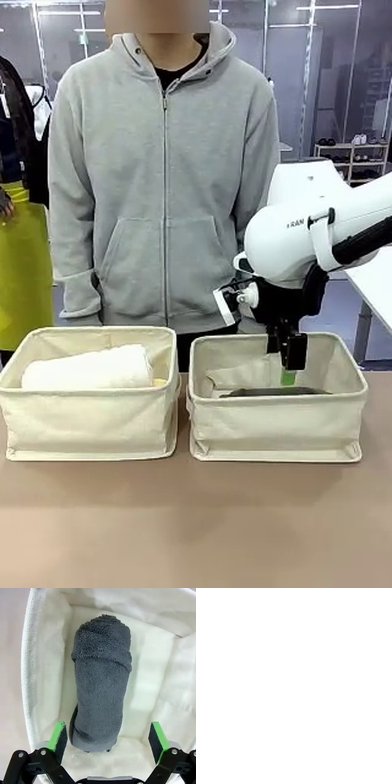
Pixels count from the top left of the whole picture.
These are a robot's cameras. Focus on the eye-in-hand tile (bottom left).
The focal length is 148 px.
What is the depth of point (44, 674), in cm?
16.8
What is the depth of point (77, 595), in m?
0.167
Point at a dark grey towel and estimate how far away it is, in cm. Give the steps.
Position in the image: (100, 682)
Edges: (76, 682), (127, 684)
Size in the image = √((127 - 76)² + (684 - 682)²) = 51 px
Physical size ≈ 6.8 cm
Distance from the camera = focal length × physical size / size in the image = 148 × 6.8 / 51 = 19.7 cm
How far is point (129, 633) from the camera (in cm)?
18.7
